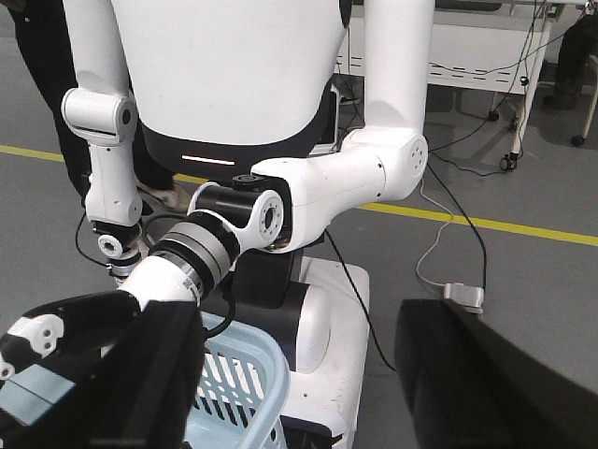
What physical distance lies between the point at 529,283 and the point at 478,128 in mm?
1235

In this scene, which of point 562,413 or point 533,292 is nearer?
point 562,413

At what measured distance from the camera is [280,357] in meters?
0.463

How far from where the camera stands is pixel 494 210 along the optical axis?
1.960 meters

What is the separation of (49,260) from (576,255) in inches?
75.87

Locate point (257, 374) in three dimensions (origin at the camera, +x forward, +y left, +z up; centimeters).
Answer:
(50.8, 4.6, -18.1)

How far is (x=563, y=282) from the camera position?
162.3 cm

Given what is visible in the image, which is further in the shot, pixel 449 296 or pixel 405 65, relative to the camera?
pixel 449 296

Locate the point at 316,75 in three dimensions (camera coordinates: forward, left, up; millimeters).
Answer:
(601, -22, 176)

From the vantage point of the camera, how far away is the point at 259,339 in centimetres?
47.7

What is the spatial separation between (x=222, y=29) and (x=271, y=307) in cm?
58.1

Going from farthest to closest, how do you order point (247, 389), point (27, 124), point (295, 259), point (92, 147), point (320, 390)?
point (27, 124) → point (295, 259) → point (320, 390) → point (92, 147) → point (247, 389)

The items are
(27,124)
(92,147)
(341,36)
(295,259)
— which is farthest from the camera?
(27,124)

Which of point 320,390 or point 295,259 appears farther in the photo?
point 295,259

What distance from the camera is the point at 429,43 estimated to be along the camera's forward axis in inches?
22.55

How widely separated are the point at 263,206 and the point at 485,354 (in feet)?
1.045

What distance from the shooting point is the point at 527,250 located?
5.784ft

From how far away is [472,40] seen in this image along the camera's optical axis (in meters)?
2.028

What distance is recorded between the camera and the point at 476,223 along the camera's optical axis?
6.212ft

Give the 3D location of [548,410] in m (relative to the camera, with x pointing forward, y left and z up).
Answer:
(0.073, -0.039, -0.031)

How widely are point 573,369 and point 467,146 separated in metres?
1.341

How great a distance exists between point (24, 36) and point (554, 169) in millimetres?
2214

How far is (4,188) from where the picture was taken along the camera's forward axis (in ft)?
6.609
